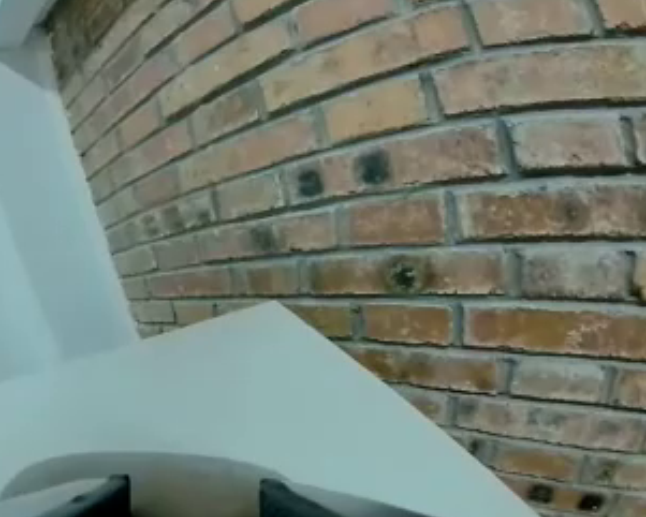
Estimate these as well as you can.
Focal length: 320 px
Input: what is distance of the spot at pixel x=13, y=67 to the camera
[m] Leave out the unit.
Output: 0.47
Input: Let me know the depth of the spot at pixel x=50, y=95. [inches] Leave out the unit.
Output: 21
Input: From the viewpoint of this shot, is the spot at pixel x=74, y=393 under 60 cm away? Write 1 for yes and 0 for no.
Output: 1
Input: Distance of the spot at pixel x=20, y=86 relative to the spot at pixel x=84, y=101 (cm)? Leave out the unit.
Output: 18
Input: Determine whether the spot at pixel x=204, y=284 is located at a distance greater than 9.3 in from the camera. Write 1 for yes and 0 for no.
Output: 1
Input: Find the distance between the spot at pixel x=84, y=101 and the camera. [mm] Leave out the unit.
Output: 533
